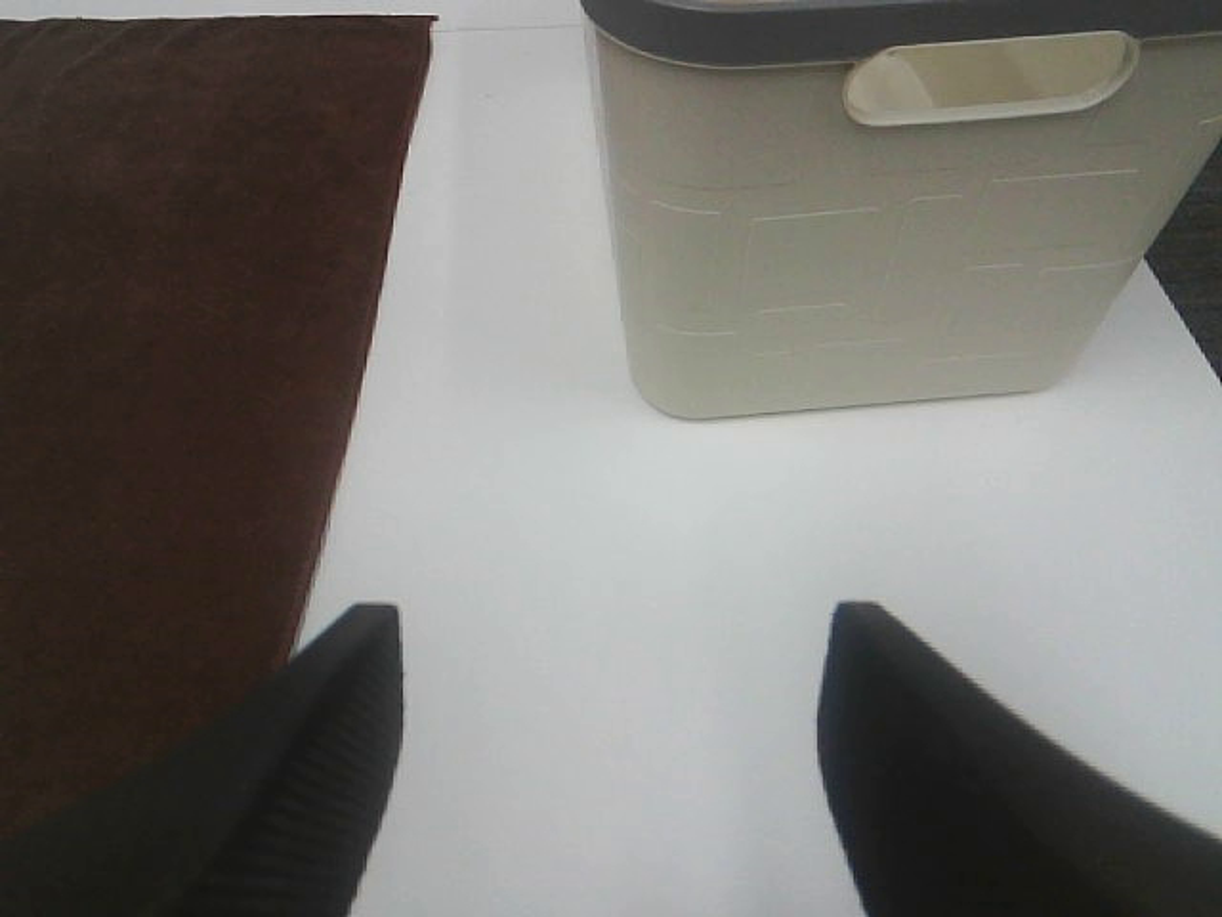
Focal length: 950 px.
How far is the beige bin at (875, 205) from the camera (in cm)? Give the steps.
Real size ~ 20.0 cm
Edge pixels: (611, 209), (1173, 209)
Size in pixels = 1173 - 611 = 562 px
Distance = focal length * real size / size in pixels = 950 * 20.0 / 562 = 33.8 cm
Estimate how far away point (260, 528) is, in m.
0.403
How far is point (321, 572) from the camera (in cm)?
39.0
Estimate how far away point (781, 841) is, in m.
0.323
